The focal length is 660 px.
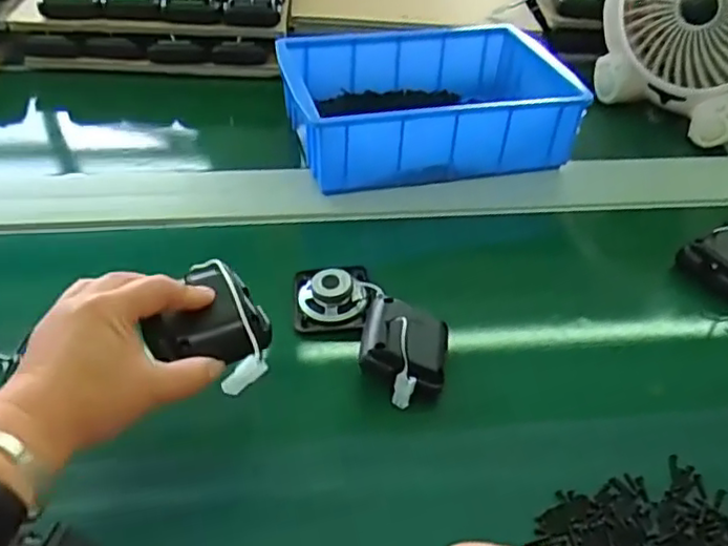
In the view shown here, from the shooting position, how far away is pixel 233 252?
1.077 metres

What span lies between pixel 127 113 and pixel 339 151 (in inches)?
17.58

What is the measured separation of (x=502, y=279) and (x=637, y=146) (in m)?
0.338

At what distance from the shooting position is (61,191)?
0.987m

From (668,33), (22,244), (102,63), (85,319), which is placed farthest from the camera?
(22,244)

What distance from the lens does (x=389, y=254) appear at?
43.60 inches

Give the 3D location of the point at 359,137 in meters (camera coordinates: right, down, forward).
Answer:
(-0.004, -0.129, 0.624)

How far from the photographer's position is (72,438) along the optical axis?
0.317 m

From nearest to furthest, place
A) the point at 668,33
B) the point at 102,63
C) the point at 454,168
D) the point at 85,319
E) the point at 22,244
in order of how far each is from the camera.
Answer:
the point at 85,319, the point at 454,168, the point at 668,33, the point at 102,63, the point at 22,244

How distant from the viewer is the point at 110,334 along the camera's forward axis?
343 millimetres

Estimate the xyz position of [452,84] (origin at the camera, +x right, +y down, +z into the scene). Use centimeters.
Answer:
(11.1, -23.5, 82.2)

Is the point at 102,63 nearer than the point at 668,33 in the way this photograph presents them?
No

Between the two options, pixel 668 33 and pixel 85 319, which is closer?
pixel 85 319

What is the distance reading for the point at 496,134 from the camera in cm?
67.0

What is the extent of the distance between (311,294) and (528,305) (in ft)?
2.170

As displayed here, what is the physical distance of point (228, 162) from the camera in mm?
1000

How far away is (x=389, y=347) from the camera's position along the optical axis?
0.460 m

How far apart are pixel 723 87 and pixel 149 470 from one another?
712 millimetres

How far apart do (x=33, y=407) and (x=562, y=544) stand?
0.302 metres

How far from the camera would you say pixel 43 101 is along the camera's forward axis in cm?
89.7

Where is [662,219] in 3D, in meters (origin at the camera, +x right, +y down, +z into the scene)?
(0.431, -0.077, 0.952)

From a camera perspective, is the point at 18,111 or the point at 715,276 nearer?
the point at 715,276

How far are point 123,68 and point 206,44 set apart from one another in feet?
0.369
